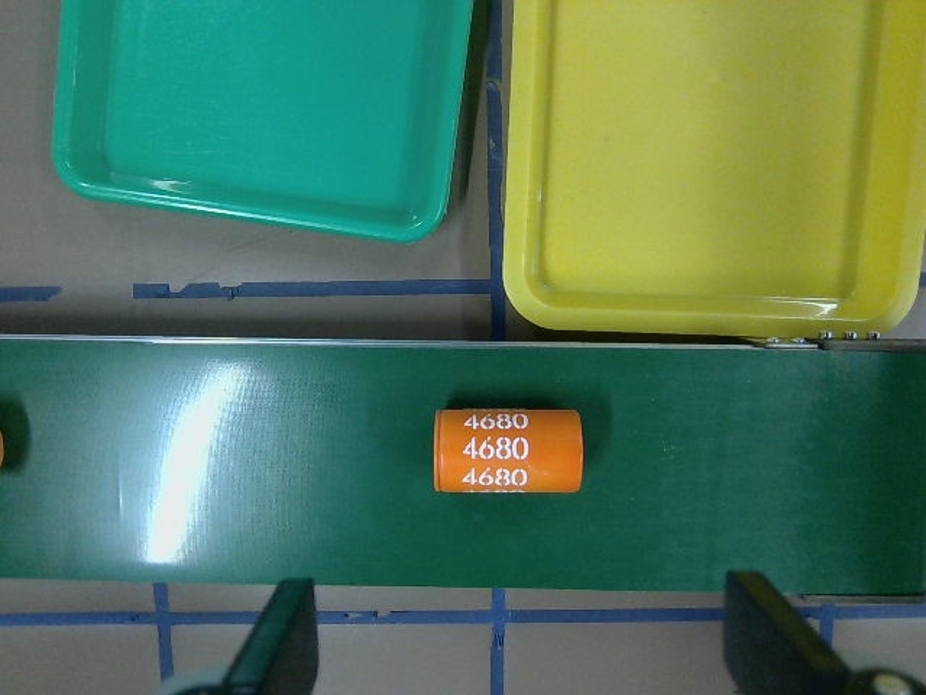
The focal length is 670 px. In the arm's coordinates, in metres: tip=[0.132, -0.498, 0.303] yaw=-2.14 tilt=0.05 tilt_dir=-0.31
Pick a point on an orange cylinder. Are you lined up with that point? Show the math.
Orange cylinder: pixel (494, 449)
Where the gripper would land: (494, 429)
Offset right in the image ≈ 0.000 m
Offset up in the image ≈ -0.011 m
Image right, in the arm's axes = (cos(yaw), sin(yaw)) = (cos(-2.14), sin(-2.14)) = (-0.539, -0.842)
Image up, in the arm's axes = (-sin(yaw), cos(yaw)) = (0.842, -0.539)
Move = offset right × image right + offset up × image up = 0.000 × (-0.539, -0.842) + (-0.011) × (0.842, -0.539) = (-0.009, 0.006) m
Target = tip + move = (0.132, -0.498) + (-0.009, 0.006) = (0.123, -0.492) m
Distance to move = √((-0.009)² + 0.006²) = 0.011 m
Lined up (within 0.02 m)? 0.011 < 0.02, so yes
